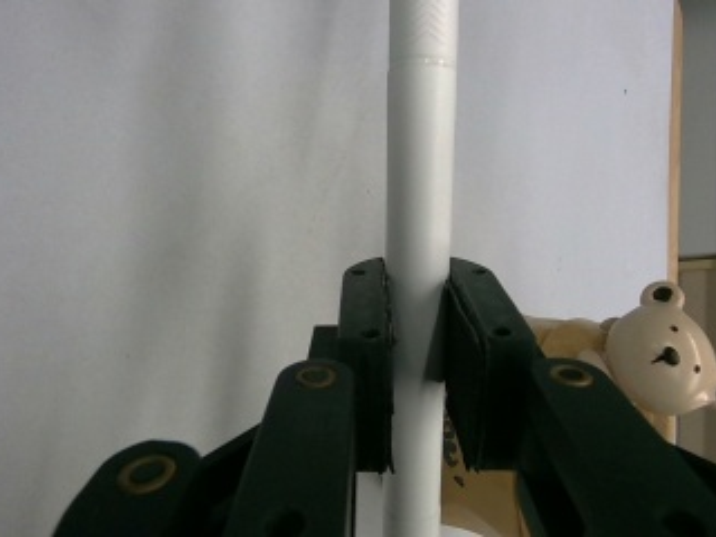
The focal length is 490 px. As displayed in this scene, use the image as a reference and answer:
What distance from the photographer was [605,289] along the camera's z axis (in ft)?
1.033

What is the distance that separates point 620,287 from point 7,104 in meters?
0.346

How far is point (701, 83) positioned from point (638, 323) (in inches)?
65.18

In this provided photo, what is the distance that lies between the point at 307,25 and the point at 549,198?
0.555ft

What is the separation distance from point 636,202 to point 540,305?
6.46 inches

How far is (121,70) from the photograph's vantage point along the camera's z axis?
0.130 m

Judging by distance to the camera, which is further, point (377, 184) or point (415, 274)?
point (377, 184)

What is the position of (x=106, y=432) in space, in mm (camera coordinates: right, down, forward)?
(-63, 41, 122)

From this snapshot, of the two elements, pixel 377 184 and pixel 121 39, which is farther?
pixel 377 184

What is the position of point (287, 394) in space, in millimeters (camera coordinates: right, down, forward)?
(-9, 17, 64)

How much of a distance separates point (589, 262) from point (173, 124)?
0.855 feet

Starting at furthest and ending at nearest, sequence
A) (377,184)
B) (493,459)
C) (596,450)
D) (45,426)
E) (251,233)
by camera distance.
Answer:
(377,184) → (251,233) → (45,426) → (493,459) → (596,450)

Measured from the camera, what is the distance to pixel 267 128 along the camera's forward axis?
0.157 meters

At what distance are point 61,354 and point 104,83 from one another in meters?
0.069

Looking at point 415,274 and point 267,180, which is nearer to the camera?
point 415,274

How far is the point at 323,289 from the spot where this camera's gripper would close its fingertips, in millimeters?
61

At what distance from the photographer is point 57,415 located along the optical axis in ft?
0.380

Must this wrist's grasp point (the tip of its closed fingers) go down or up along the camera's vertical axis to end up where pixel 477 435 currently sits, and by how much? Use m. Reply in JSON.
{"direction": "down", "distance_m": 0.018}

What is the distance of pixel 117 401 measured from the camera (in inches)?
4.90

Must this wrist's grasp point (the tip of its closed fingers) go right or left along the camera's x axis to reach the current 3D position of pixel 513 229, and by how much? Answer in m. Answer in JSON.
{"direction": "right", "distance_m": 0.068}

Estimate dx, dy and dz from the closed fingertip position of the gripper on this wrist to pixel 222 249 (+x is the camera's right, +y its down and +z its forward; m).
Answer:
(-0.052, -0.014, 0.033)

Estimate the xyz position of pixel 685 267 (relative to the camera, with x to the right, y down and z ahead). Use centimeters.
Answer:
(92.2, -0.3, 132.9)

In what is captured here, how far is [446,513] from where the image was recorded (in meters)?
0.159

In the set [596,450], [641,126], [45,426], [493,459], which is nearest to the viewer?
[596,450]

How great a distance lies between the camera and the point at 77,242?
121 millimetres

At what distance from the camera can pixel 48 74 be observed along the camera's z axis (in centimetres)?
11.9

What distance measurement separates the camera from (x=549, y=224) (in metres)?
0.271
